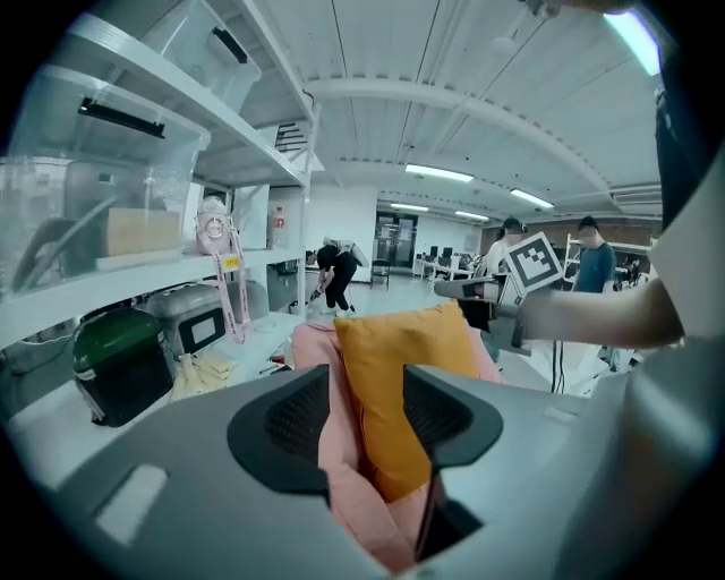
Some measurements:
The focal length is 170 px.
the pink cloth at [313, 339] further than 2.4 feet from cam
No.
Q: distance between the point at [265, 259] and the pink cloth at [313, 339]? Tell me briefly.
approx 1.4 feet
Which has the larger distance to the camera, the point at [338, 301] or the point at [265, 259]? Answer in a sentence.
My answer is the point at [338, 301].
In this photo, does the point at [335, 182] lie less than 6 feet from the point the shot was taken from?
No.
